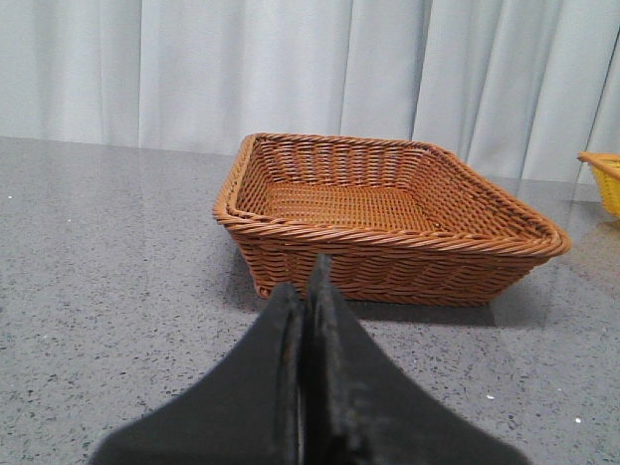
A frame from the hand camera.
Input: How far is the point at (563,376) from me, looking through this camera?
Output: 29.4 cm.
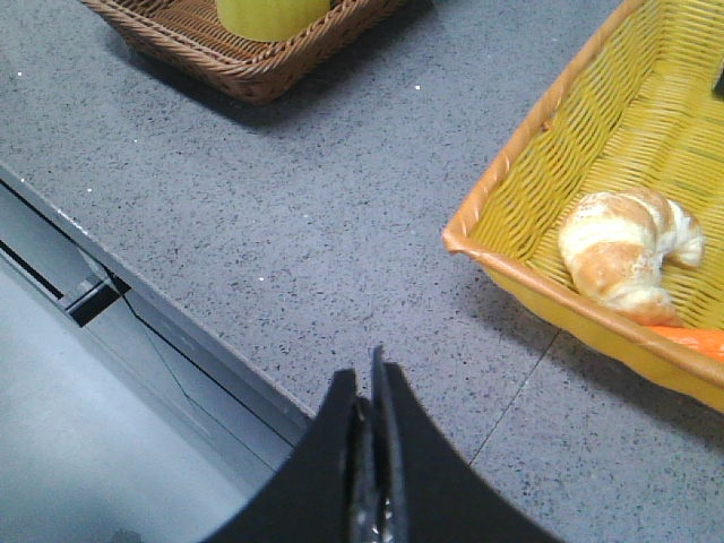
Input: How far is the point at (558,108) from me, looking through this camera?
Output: 40.1 cm.
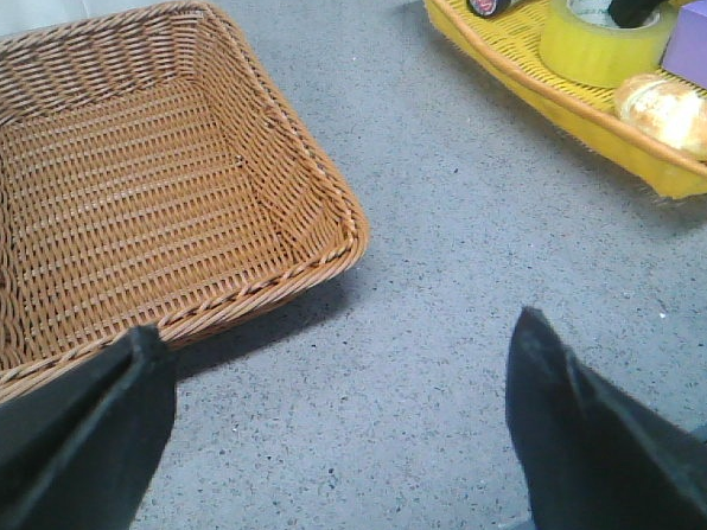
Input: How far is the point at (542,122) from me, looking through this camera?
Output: 50.4 cm.
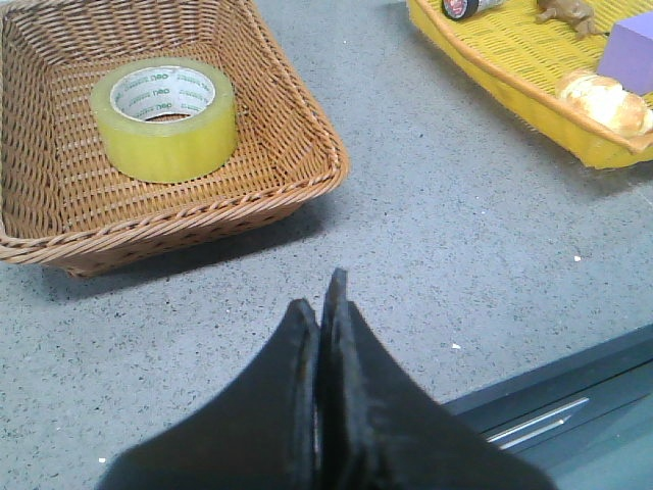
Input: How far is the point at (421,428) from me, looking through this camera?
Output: 6.7 cm.
